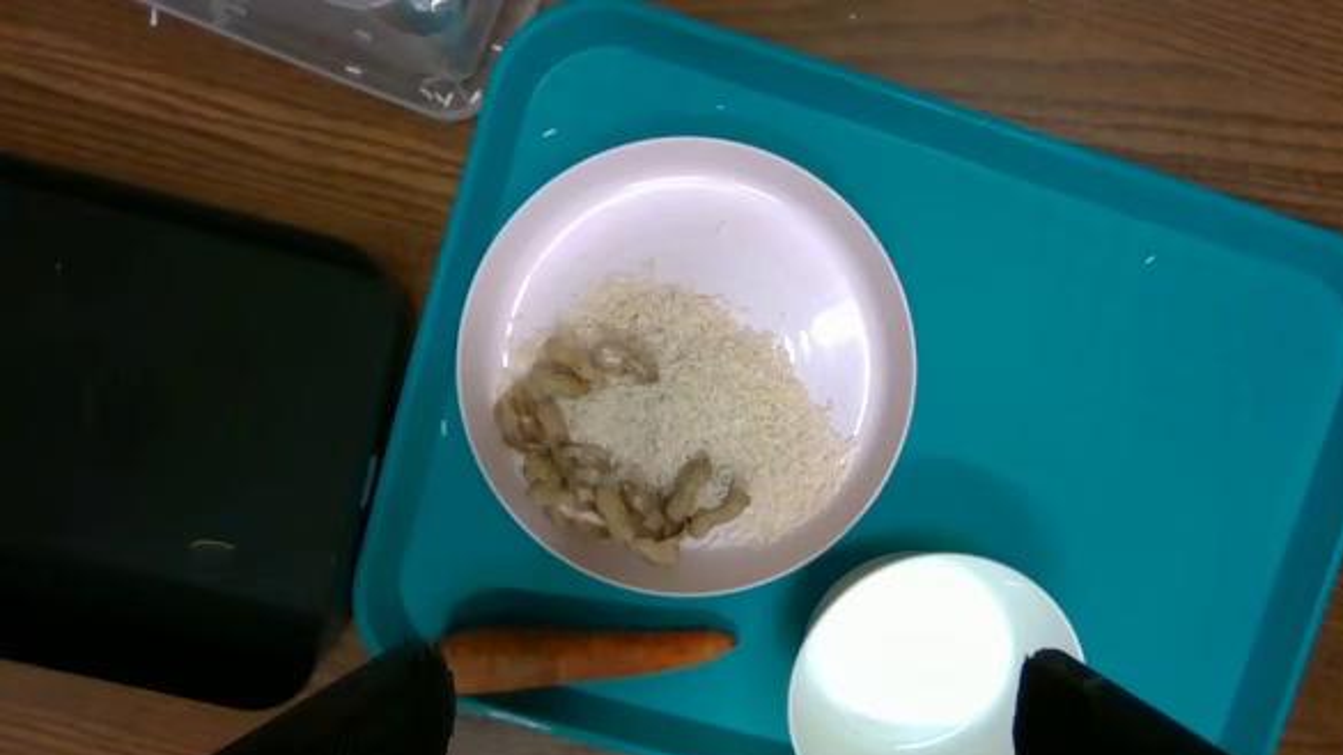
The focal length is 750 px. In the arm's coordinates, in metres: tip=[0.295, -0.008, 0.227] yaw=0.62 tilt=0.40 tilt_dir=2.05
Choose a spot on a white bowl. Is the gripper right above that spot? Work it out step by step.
White bowl: pixel (685, 205)
Where the gripper would land: (703, 469)
Offset right in the image ≈ -0.008 m
Offset up in the image ≈ 0.109 m
Image right, in the arm's axes = (cos(yaw), sin(yaw)) = (cos(0.62), sin(0.62)) = (0.814, 0.581)
Image up, in the arm's axes = (-sin(yaw), cos(yaw)) = (-0.581, 0.814)
Move = offset right · image right + offset up · image up = -0.008 · (0.814, 0.581) + 0.109 · (-0.581, 0.814) = (-0.070, 0.084) m
Target = tip + move = (0.295, -0.008) + (-0.070, 0.084) = (0.225, 0.076) m
Length of the move = √((-0.070)² + 0.084²) = 0.109 m
Lined up (within 0.02 m)? 0.109 ≥ 0.02, so no
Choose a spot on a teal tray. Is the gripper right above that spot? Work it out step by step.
Teal tray: pixel (1165, 333)
Where the gripper would land: (703, 469)
Offset right in the image ≈ 0.206 m
Offset up in the image ≈ 0.058 m
Image right, in the arm's axes = (cos(yaw), sin(yaw)) = (cos(0.62), sin(0.62)) = (0.814, 0.581)
Image up, in the arm's axes = (-sin(yaw), cos(yaw)) = (-0.581, 0.814)
Move = offset right · image right + offset up · image up = 0.206 · (0.814, 0.581) + 0.058 · (-0.581, 0.814) = (0.134, 0.167) m
Target = tip + move = (0.295, -0.008) + (0.134, 0.167) = (0.429, 0.159) m
Length of the move = √(0.134² + 0.167²) = 0.214 m
Lined up (within 0.02 m)? 0.214 ≥ 0.02, so no
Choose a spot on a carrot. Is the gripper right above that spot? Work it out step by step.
Carrot: pixel (501, 657)
Where the gripper would land: (703, 469)
Offset right in the image ≈ -0.081 m
Offset up in the image ≈ -0.076 m
Image right, in the arm's axes = (cos(yaw), sin(yaw)) = (cos(0.62), sin(0.62)) = (0.814, 0.581)
Image up, in the arm's axes = (-sin(yaw), cos(yaw)) = (-0.581, 0.814)
Move = offset right · image right + offset up · image up = -0.081 · (0.814, 0.581) + (-0.076) · (-0.581, 0.814) = (-0.022, -0.109) m
Target = tip + move = (0.295, -0.008) + (-0.022, -0.109) = (0.273, -0.117) m
Length of the move = √((-0.022)² + (-0.109)²) = 0.111 m
Lined up (within 0.02 m)? 0.111 ≥ 0.02, so no
